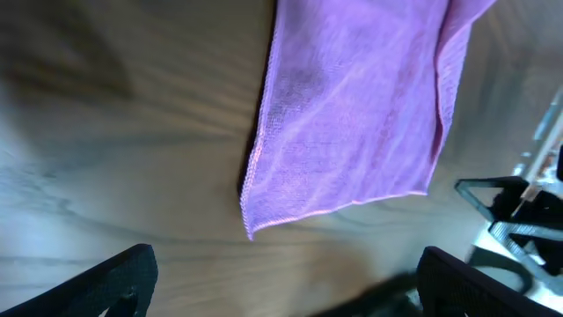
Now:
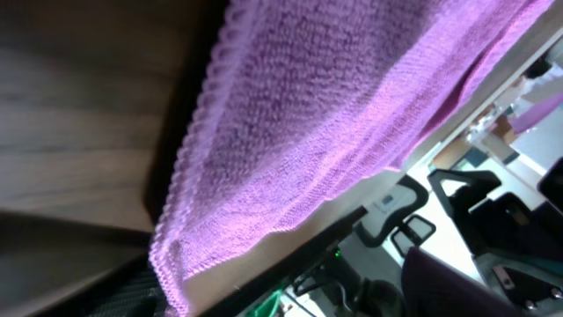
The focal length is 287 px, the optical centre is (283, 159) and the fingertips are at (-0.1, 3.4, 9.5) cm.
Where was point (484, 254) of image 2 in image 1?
[497, 223]
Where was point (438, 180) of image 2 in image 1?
[467, 189]
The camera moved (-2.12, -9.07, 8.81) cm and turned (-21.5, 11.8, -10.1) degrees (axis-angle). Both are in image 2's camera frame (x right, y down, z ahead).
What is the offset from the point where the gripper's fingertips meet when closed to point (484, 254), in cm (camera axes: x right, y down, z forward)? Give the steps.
Same point in image 1: (497, 223)
Lens distortion: small
With the camera's turn undone = (497, 223) rotated by (21.5, -11.8, 10.1) degrees = (408, 140)
Parallax in y = 140 - 254 = -114 px
Pixels from centre = 140 - 159 = -19 px
Depth = (focal length · move down - pixels from centre · move ahead) / parallax = (287 · (-9.07) - (-19) · 8.81) / (-114) = (-2603.09 - (-167.39)) / (-114) = -2435.7 / (-114) = 21.4 cm
Right of the camera ≈ 15.2 cm
Down from the camera ≈ 7.1 cm
From the fingertips = (right, down, depth) - fingertips = (15.2, 7.1, 21.4) - (-0.1, 3.4, 9.5) = (15.3, 3.7, 11.9) cm
Would closing now pinch that exact spot? no
